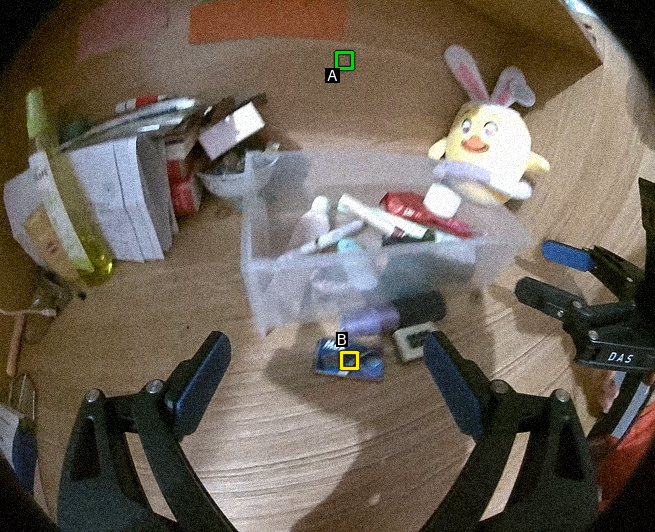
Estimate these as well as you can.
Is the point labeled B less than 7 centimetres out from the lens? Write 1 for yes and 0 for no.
0

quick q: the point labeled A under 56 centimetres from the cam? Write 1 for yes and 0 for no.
1

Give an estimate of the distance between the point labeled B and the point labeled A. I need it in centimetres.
36.5 centimetres

